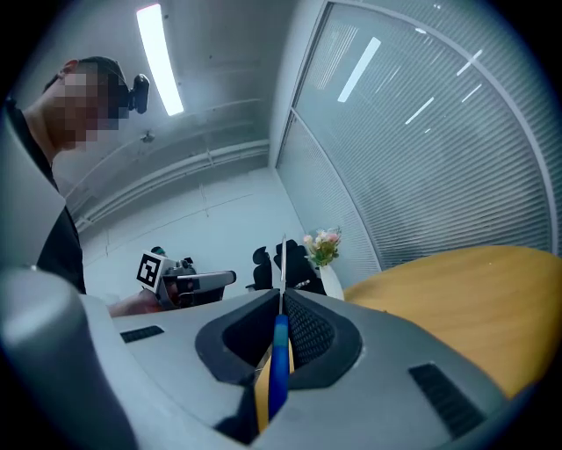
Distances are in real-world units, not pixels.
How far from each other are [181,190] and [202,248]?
119.2 centimetres

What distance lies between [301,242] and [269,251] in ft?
1.823

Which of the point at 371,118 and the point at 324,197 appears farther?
the point at 324,197

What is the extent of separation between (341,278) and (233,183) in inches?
89.44

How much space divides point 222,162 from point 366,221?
2.129 m

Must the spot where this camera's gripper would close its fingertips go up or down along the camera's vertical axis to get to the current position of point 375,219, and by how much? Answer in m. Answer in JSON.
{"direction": "up", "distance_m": 0.092}

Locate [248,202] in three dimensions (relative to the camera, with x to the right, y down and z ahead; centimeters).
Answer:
(-56.8, -38.1, 222.1)

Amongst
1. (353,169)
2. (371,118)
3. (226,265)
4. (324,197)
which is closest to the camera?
(371,118)

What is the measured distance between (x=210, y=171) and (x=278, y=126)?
60.99 inches

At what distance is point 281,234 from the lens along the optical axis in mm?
2167

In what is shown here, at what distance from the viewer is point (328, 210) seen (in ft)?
4.269

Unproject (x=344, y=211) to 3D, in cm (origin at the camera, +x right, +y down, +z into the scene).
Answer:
(55.5, -11.7, 109.3)

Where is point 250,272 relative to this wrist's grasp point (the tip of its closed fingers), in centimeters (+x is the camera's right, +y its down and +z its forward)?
(-46.6, 68.0, 186.1)

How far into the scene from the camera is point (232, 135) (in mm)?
2187

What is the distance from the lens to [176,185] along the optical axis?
6.855 ft

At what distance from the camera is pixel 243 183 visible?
2.301 metres

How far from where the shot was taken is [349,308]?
7.2 centimetres

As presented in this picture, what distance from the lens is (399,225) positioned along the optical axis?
26.13 inches

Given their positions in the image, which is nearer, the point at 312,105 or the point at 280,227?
the point at 312,105

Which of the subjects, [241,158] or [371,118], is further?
[241,158]

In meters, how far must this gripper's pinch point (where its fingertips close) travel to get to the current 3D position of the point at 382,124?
0.940

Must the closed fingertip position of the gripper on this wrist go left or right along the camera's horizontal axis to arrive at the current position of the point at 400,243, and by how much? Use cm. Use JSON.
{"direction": "right", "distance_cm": 78.1}

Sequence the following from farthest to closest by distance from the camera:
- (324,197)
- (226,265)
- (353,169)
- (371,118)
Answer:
(226,265) → (324,197) → (353,169) → (371,118)

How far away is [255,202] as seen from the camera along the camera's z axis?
2238 mm

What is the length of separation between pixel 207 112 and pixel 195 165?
0.960 meters

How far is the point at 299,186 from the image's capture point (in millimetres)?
1677

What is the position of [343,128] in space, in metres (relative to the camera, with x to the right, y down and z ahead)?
(0.449, -0.690, 0.779)
